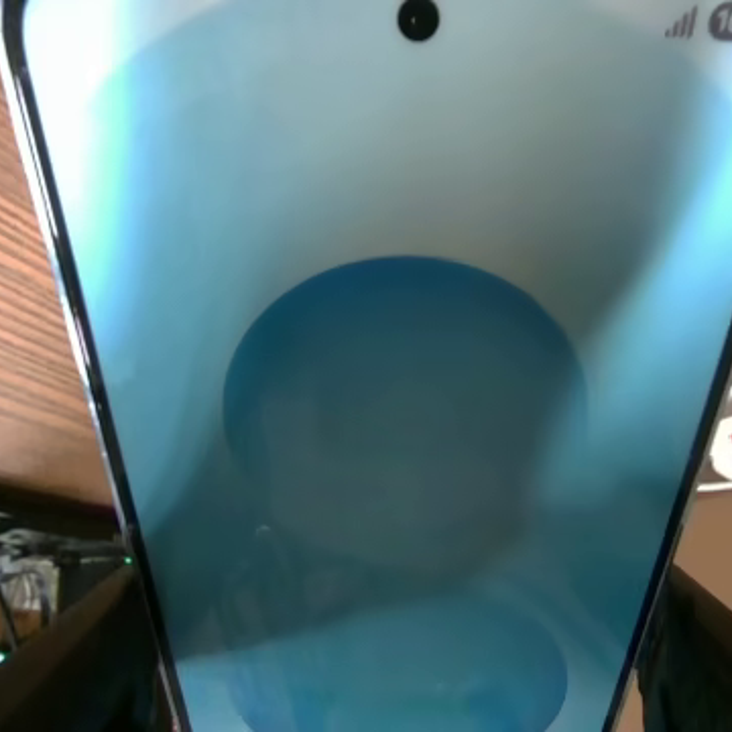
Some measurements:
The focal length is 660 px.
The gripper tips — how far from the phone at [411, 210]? ~0.059 m
